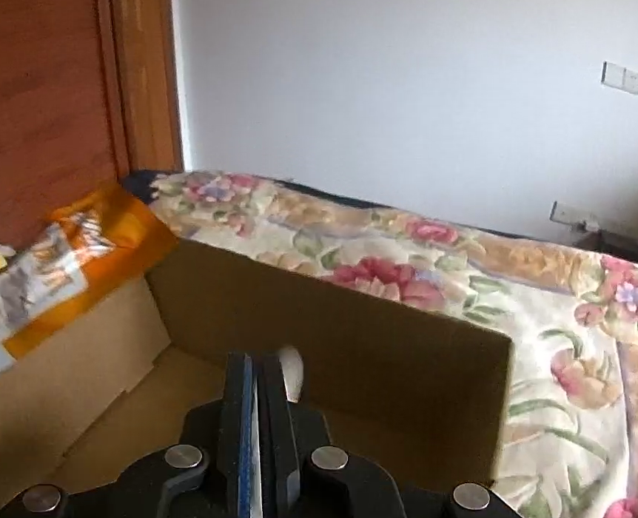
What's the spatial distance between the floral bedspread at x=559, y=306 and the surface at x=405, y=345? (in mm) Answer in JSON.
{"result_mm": 781}
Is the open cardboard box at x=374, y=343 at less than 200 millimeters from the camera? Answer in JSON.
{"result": false}
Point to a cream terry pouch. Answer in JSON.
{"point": null}
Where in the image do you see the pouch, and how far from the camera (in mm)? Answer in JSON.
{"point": [41, 291], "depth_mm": 136}
